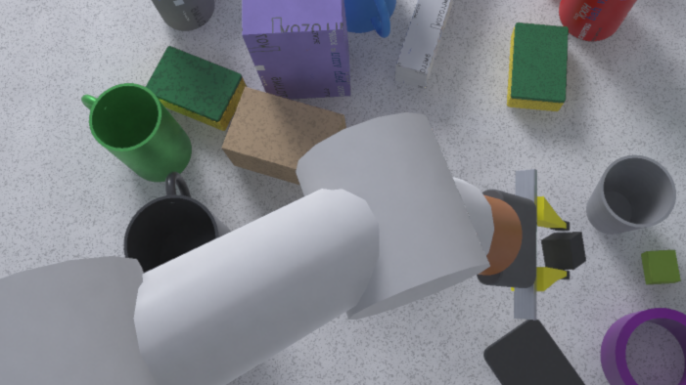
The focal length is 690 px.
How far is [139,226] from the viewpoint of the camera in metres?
0.681

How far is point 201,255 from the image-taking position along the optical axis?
0.381m

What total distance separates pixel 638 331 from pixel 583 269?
0.083 m

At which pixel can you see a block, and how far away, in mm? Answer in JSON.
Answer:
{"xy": [564, 250], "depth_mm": 634}

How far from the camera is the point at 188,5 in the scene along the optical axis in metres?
0.776

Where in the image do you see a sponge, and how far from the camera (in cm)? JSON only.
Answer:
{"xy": [197, 87], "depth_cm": 77.1}

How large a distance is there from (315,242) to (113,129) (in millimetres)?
423

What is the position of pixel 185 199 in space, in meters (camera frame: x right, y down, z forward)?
(-0.151, 0.007, 0.671)

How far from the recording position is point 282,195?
2.528ft

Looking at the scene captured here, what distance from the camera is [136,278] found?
362 millimetres

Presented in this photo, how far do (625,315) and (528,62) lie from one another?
292mm

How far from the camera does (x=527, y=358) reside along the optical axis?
2.306 feet

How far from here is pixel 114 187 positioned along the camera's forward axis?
0.784 meters

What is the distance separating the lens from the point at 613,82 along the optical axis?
783mm

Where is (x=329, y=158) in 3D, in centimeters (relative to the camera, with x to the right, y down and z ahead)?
(-0.9, -2.1, 43.2)

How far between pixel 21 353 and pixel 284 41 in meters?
0.419
